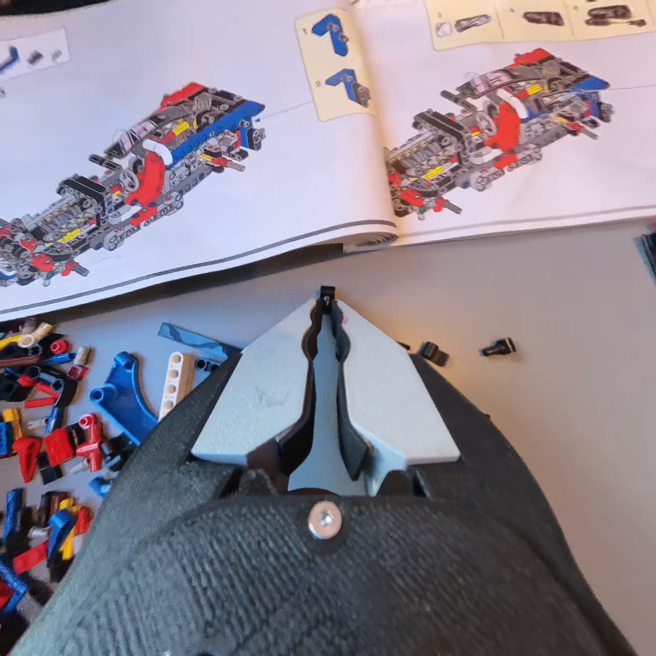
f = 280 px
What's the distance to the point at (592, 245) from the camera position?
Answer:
About 0.160m from the camera.
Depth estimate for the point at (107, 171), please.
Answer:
It's roughly 0.157m from the lens.
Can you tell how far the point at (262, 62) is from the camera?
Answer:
Depth: 0.156m.
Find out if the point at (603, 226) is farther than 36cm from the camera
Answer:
no
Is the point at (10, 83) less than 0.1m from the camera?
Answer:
no
